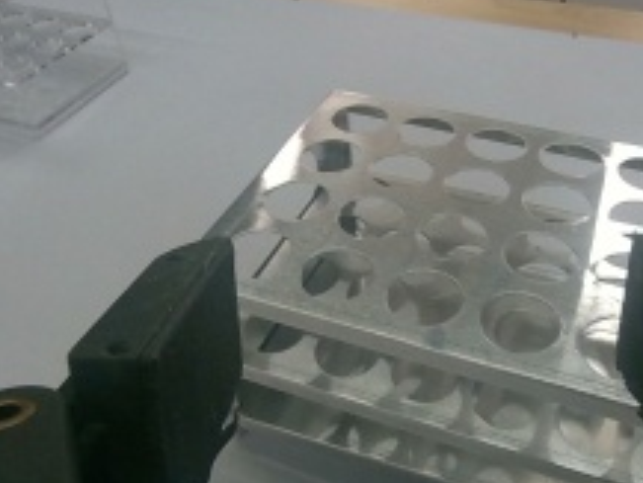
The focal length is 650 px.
pixel (357, 368) distance to camera: 7.0 inches
sensor-to-pixel (600, 398) distance: 5.1 inches
range to pixel (597, 274): 6.1 inches
est. distance pixel (40, 442) to pixel (434, 265): 4.3 inches
